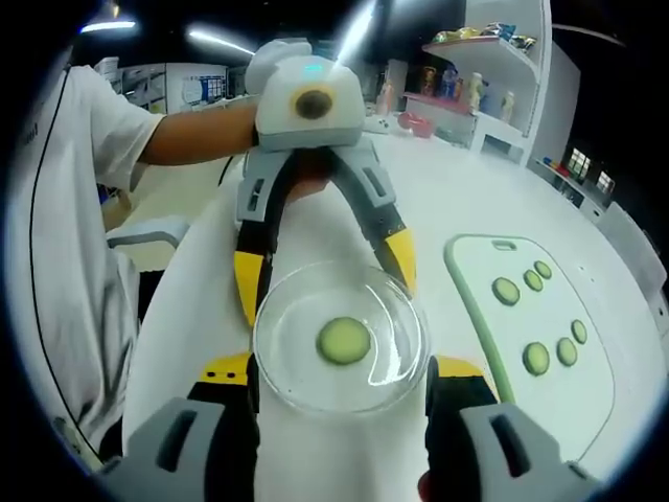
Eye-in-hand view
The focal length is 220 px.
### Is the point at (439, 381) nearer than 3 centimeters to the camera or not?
No.

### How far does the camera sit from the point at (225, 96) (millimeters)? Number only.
4647

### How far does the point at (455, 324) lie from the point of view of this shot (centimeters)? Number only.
14.8

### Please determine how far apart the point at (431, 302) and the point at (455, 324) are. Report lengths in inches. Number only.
1.1

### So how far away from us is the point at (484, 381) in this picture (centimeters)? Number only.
6.9

